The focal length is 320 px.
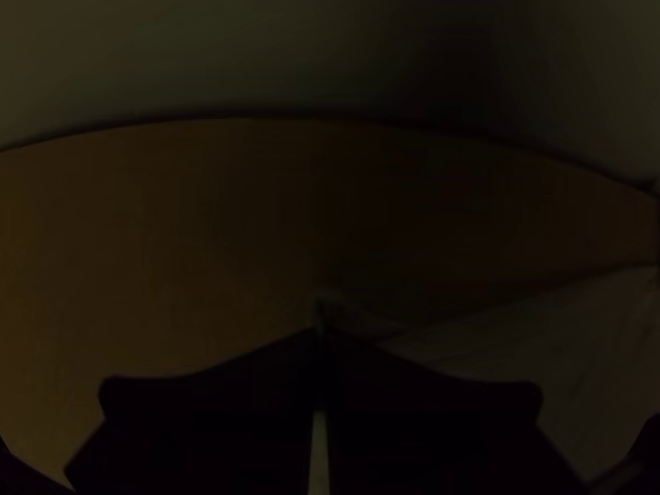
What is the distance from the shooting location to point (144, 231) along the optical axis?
13.7 centimetres

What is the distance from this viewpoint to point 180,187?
0.480ft

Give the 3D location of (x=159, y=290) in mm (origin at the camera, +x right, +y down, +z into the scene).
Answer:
(-78, 20, 131)

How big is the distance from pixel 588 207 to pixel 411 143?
0.16 m

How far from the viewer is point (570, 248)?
0.17 meters

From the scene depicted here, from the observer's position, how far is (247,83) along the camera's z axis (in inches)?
6.23

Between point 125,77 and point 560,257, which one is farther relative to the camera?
point 560,257

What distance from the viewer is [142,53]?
0.12 metres

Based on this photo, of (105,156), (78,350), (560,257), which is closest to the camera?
(78,350)

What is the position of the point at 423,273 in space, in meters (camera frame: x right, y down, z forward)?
(0.046, 0.013, 0.151)

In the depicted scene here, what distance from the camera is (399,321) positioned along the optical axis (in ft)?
0.43

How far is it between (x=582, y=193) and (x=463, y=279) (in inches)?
5.95

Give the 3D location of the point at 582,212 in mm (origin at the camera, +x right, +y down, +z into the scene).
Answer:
(195, -28, 185)

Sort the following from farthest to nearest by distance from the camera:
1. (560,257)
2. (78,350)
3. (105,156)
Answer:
(560,257) → (105,156) → (78,350)

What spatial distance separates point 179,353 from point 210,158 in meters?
0.10

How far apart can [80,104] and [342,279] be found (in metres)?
0.19

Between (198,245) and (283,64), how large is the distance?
0.342ft

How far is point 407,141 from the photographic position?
17.4cm

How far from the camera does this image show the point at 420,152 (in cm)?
17.3

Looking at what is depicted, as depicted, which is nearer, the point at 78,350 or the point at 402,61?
the point at 78,350

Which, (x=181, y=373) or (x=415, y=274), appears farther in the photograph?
(x=415, y=274)

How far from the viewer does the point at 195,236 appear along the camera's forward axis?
14.1cm

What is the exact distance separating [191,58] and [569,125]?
27.3cm
